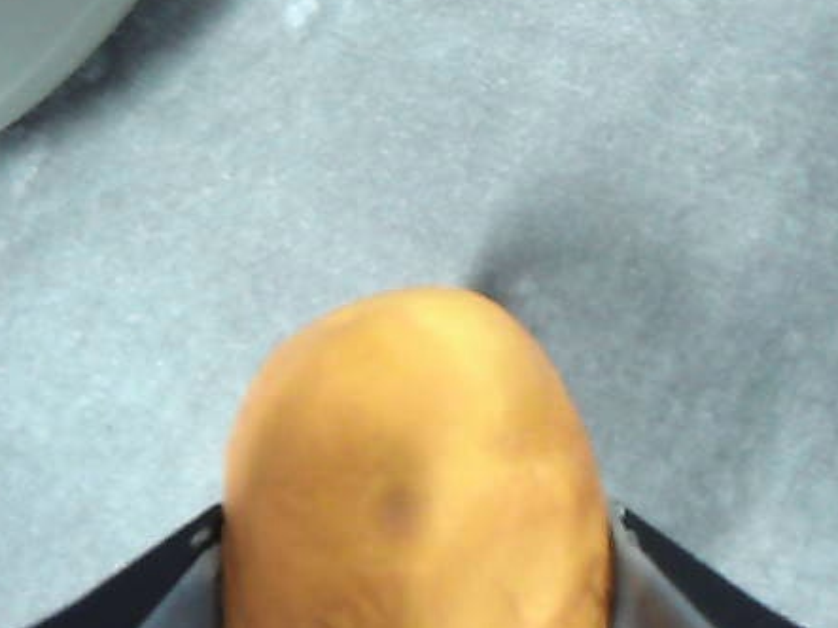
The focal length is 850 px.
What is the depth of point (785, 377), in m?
0.19
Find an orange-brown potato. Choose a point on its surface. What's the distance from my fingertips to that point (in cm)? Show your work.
Where the fingertips would meet: at (417, 527), depth ≈ 13.4 cm
Orange-brown potato: at (417, 534), depth ≈ 10.1 cm
Forward = object depth - fingertip depth = 10.1 - 13.4 = -3.3 cm
Right of the fingertips ≈ 0.0 cm
Down from the fingertips ≈ -0.6 cm
Total distance = √(forward² + right² + down²) = √((-3.3)² + 0.0² + (-0.6)²) = 3.4 cm
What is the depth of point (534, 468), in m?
0.11
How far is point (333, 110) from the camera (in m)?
0.21
